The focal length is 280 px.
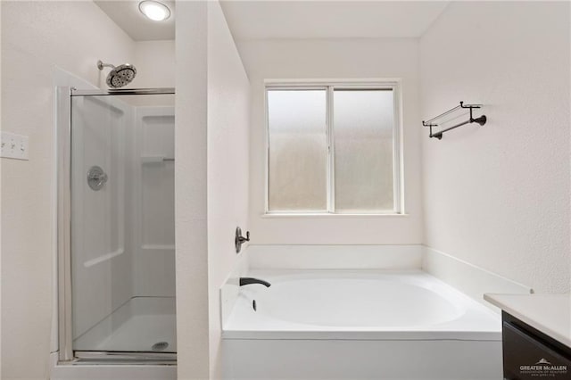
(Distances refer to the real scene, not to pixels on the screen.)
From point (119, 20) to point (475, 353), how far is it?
3.06m

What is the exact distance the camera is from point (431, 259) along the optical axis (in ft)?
7.06

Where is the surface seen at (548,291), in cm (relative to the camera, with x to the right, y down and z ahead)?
(109, 42, 117)

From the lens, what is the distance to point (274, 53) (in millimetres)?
2336

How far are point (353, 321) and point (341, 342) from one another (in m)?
0.80

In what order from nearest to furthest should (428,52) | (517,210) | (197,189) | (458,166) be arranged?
(197,189), (517,210), (458,166), (428,52)

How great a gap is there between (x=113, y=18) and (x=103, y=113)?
0.93 m

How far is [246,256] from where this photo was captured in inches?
86.0

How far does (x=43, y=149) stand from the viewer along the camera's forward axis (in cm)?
147

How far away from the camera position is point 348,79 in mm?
2354

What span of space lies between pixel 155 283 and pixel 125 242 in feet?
1.27

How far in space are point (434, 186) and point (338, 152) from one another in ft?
2.59

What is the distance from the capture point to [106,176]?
1811 millimetres

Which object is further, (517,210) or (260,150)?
(260,150)

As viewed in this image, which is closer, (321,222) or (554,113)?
(554,113)

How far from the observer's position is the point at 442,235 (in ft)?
6.64

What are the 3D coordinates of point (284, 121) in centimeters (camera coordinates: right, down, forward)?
(-1, -59, 245)

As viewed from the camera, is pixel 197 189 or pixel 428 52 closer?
pixel 197 189

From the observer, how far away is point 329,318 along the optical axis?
204 cm

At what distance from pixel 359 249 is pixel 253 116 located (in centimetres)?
140

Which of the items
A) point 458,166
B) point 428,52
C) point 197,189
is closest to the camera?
point 197,189

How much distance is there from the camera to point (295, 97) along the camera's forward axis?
8.08 feet

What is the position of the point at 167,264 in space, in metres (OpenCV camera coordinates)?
(-0.88, 0.55, 2.09)
